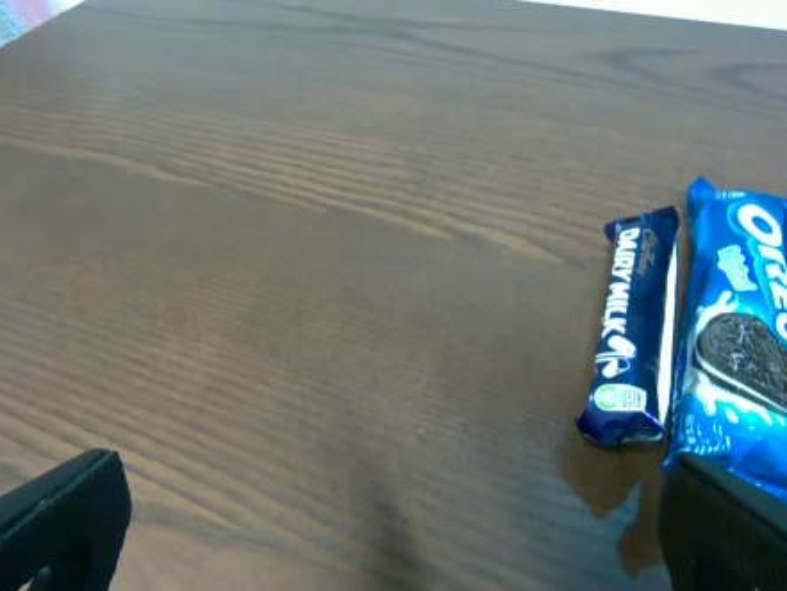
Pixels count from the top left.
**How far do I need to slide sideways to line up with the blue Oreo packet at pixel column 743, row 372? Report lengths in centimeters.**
Something like 13.1 centimeters right.

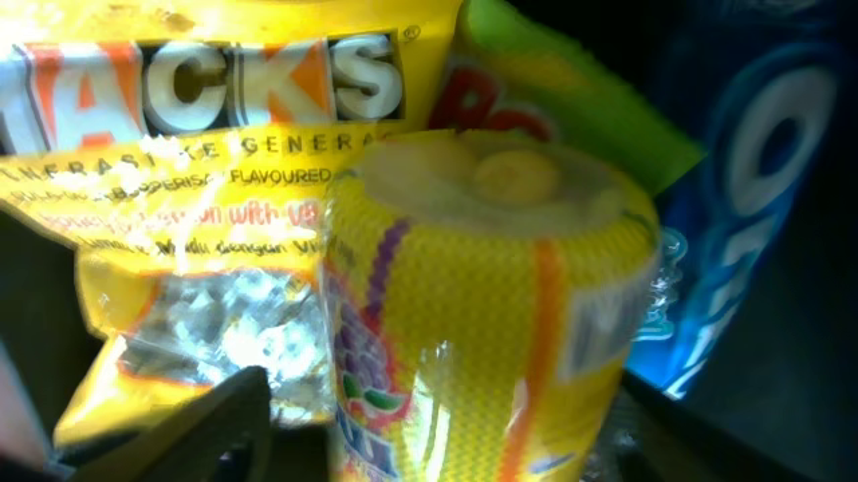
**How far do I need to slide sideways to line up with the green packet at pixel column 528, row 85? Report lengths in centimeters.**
Something like 2.2 centimeters right.

